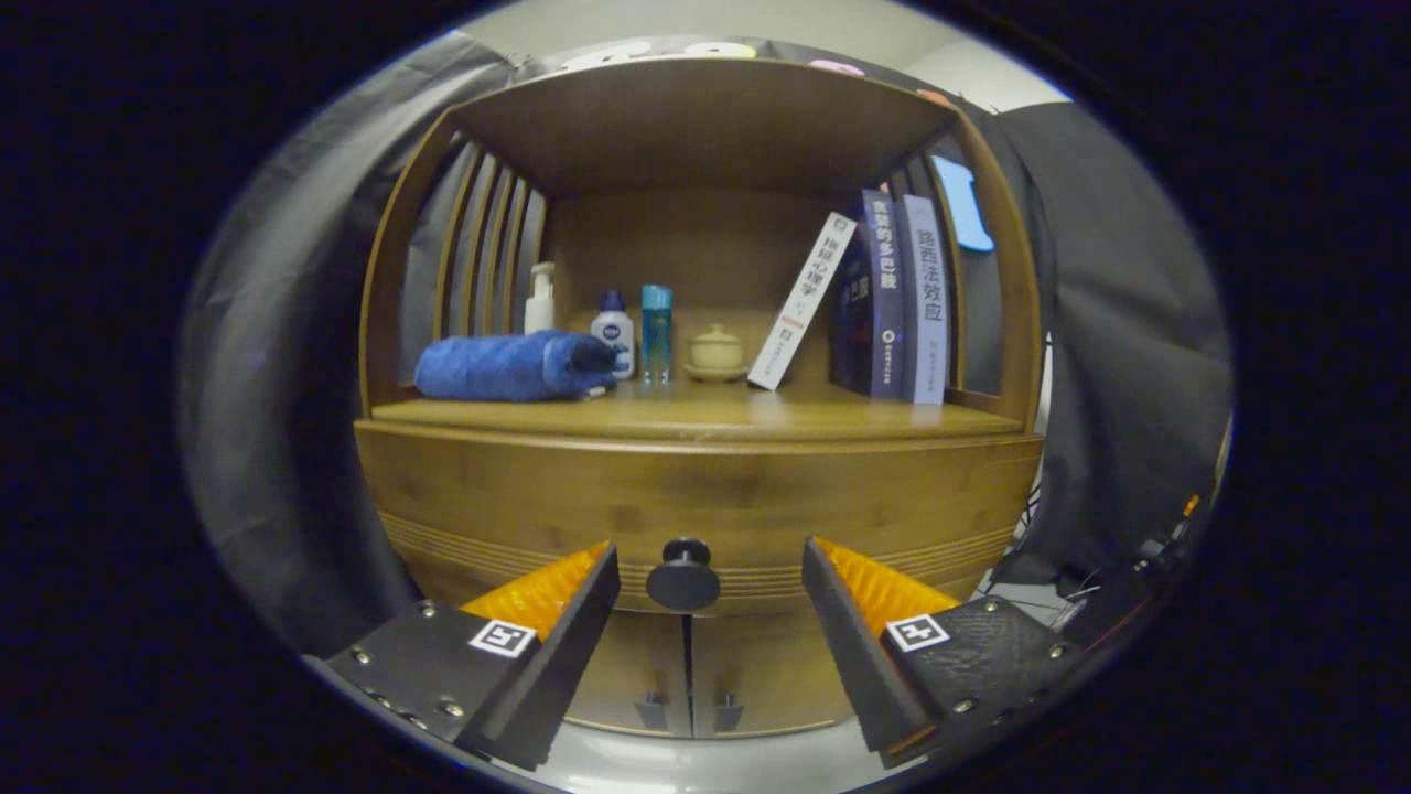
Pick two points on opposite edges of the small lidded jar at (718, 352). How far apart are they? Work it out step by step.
True size: about 6.7 cm
Edge pixels: (690, 351), (743, 353)
Apparent size = sqrt((743 - 690)^2 + (353 - 351)^2) = 53 px
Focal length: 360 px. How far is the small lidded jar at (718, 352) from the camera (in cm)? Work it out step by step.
Depth = focal length * true size / apparent size = 360 * 6.7 / 53 = 45.5 cm
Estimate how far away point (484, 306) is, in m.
0.357
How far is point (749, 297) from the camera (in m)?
0.521
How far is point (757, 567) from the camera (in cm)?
20.7
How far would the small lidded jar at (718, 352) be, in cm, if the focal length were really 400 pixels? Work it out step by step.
Depth = focal length * true size / apparent size = 400 * 6.7 / 53 = 50.6 cm
